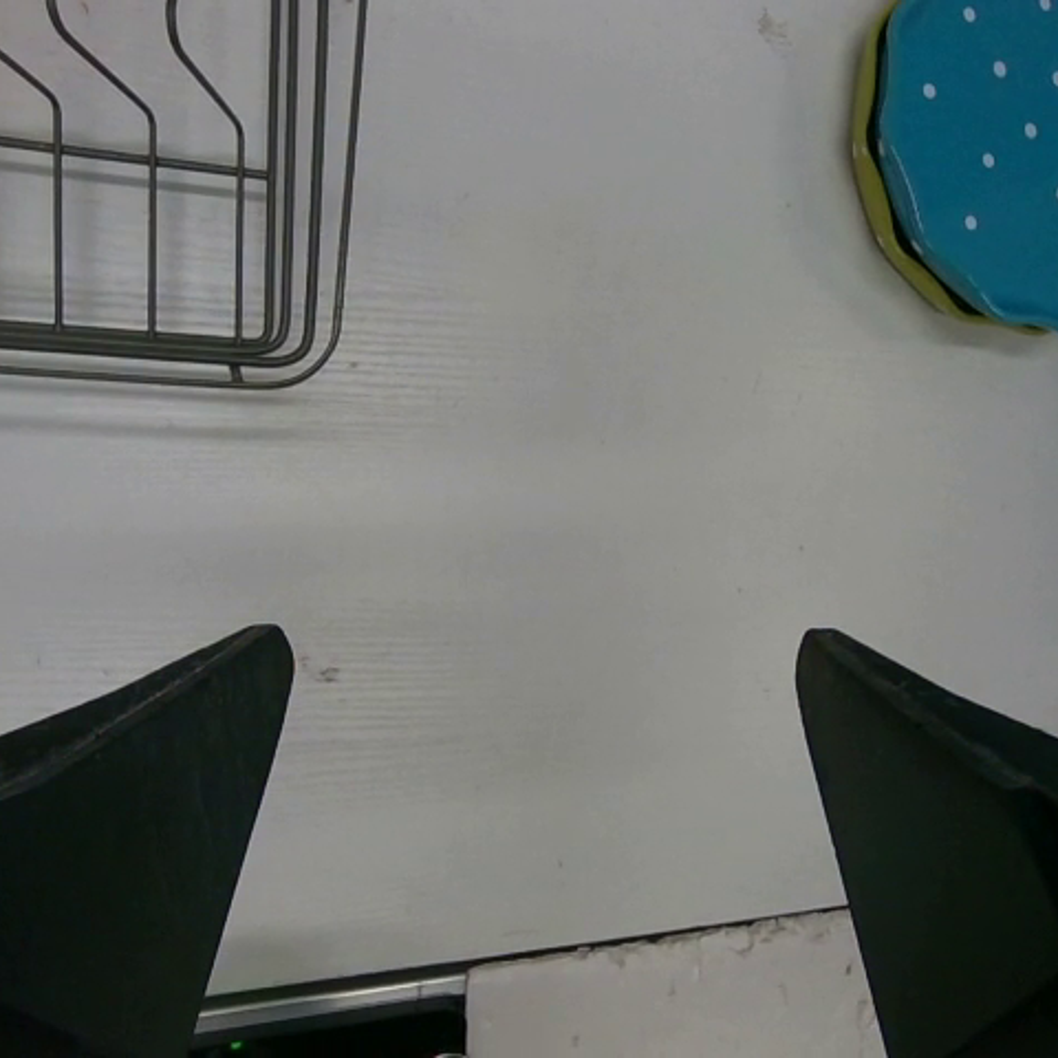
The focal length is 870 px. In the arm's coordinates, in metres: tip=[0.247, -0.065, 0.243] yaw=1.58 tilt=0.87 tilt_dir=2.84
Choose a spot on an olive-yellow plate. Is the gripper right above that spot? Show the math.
Olive-yellow plate: pixel (878, 192)
Where the gripper would land: (377, 545)
Error right in the image ≈ 0.228 m
Error up in the image ≈ 0.163 m
Image right, in the arm's axes = (cos(yaw), sin(yaw)) = (cos(1.58), sin(1.58)) = (-0.009, 1.000)
Image up, in the arm's axes = (-sin(yaw), cos(yaw)) = (-1.000, -0.009)
Move = error right × image right + error up × image up = 0.228 × (-0.009, 1.000) + 0.163 × (-1.000, -0.009) = (-0.165, 0.227) m
New position = tip + move = (0.247, -0.065) + (-0.165, 0.227) = (0.082, 0.162) m
Length of the move = √((-0.165)² + 0.227²) = 0.281 m
Lined up (within 0.02 m)? 0.281 ≥ 0.02, so no
